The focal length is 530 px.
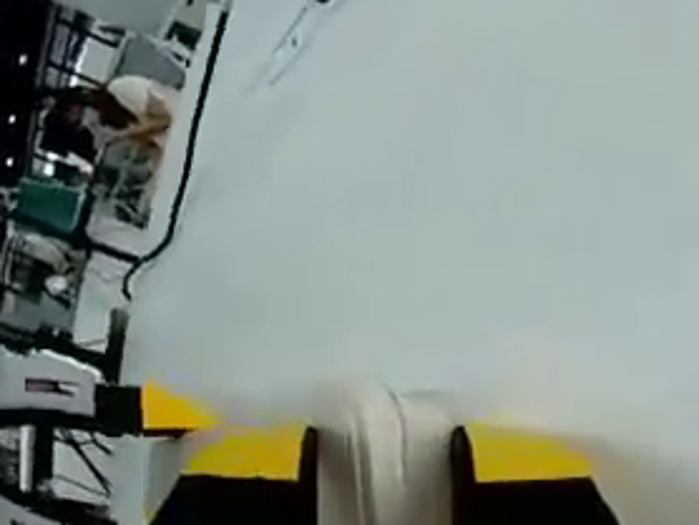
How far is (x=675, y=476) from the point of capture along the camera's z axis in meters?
0.085

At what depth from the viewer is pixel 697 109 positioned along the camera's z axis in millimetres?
98

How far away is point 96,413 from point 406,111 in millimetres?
190

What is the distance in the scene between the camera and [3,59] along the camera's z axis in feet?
15.848

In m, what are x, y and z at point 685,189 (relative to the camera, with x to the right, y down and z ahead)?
(0.073, -0.014, 0.098)

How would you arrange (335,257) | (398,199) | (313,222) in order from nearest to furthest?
(398,199)
(335,257)
(313,222)

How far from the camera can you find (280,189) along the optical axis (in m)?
0.305

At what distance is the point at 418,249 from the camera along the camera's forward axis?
17.7 cm

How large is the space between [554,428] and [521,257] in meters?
0.047

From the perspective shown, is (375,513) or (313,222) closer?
(375,513)

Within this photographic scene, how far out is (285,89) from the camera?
1.163ft

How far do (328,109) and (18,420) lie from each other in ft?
0.732

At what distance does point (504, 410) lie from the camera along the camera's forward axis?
0.129 meters

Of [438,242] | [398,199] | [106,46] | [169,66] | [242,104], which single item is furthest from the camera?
[106,46]

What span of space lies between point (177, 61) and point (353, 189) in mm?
2548

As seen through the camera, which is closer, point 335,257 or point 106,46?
point 335,257

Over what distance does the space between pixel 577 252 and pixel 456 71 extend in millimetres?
95

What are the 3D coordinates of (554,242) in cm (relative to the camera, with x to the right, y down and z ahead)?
(5.2, -0.4, 12.8)

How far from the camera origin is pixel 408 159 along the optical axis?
0.647 ft

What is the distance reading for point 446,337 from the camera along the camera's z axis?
0.155m

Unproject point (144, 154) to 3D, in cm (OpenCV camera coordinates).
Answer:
(-100.5, -50.4, 242.3)

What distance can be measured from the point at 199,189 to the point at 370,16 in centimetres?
28.6

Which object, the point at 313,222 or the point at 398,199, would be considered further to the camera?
the point at 313,222
